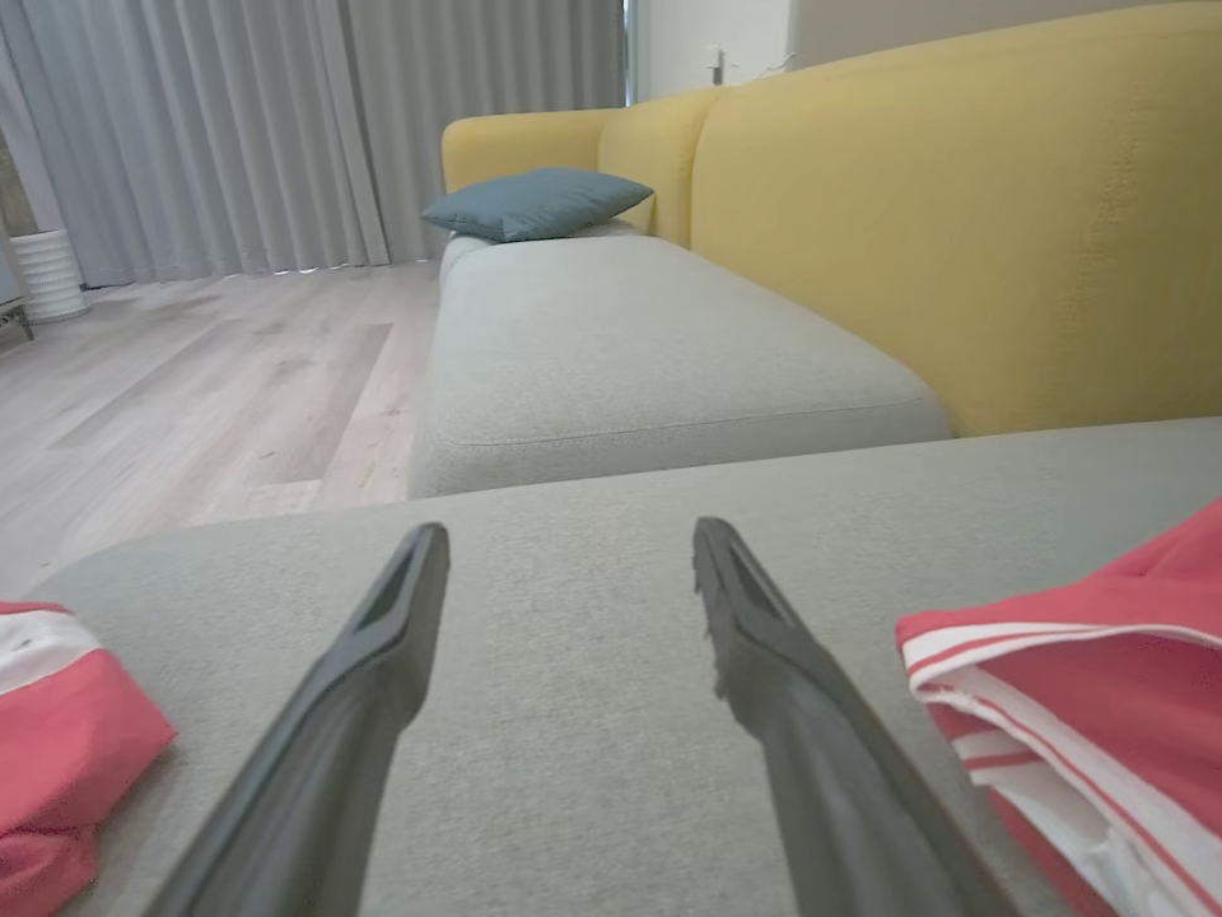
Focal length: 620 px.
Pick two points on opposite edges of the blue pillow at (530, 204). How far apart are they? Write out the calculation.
True span ≈ 63.9 cm
Edge pixels: (424, 218), (650, 190)
Span in the image = √((650 - 424)² + (218 - 190)²) = 228 px
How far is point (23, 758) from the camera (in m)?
0.203
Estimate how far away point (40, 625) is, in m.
0.246
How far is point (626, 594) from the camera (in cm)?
30.7
